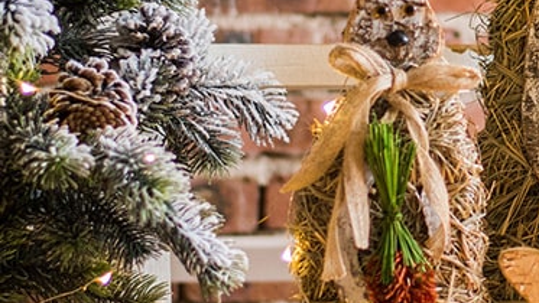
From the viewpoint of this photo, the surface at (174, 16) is 6 feet away.
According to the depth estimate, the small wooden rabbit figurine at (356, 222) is 6 feet from the camera.
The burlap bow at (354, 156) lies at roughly 6 feet from the camera.
